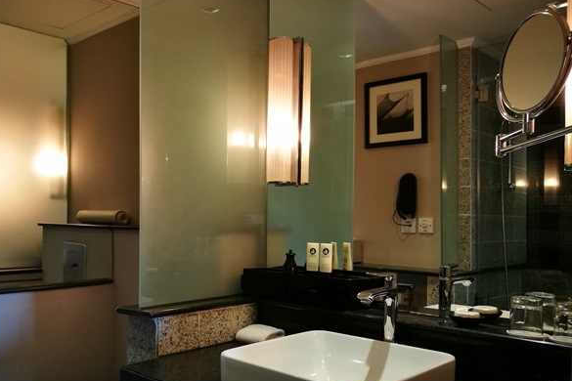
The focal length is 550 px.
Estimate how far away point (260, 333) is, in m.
1.800
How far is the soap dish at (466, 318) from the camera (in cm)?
145.0
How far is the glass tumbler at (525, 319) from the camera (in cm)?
135.5
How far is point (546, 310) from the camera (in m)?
1.393
